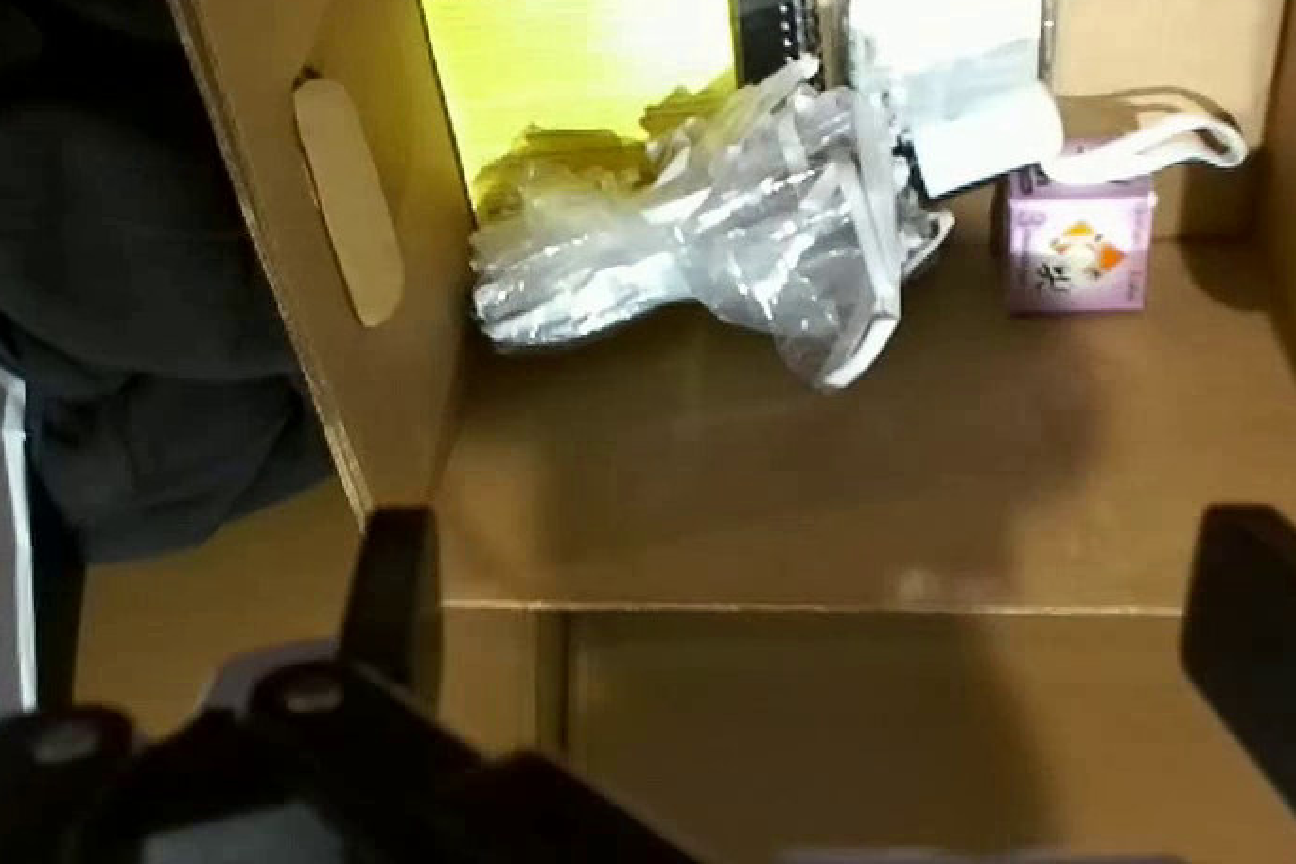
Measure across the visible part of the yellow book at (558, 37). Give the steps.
Physical span: about 14.0 cm
Endpoints: (434, 53), (730, 16)
Span in the image = sqrt((730 - 434)^2 + (53 - 16)^2) = 298 px
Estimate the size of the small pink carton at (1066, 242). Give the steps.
Physical span: about 6.2 cm
Endpoints: (1006, 240), (1146, 246)
Span in the image = sqrt((1146 - 1006)^2 + (246 - 240)^2) = 140 px
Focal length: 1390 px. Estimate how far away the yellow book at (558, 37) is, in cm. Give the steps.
Depth = focal length * physical span / span in the image = 1390 * 14.0 / 298 = 65.3 cm
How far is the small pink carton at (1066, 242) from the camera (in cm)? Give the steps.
Depth = focal length * physical span / span in the image = 1390 * 6.2 / 140 = 61.6 cm
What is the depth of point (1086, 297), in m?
0.66
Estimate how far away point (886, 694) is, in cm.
54.5
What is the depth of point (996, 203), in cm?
68.6
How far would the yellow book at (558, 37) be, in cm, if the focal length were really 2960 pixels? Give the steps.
Depth = focal length * physical span / span in the image = 2960 * 14.0 / 298 = 139.1 cm
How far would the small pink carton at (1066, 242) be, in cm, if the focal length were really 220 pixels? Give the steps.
Depth = focal length * physical span / span in the image = 220 * 6.2 / 140 = 9.7 cm
